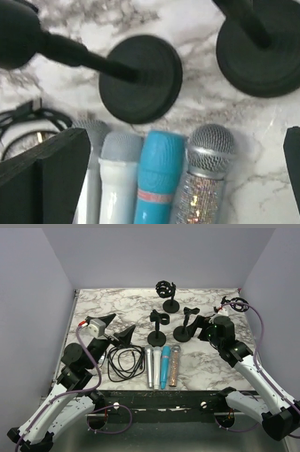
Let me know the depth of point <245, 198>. That's 34.6cm.
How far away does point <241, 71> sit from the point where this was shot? Looks like 35.0cm.
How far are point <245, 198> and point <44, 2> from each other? Just about 40.5cm.
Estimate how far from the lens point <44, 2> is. That's 53.8cm.
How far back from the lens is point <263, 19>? Point <263, 19> sits about 34.1cm away.
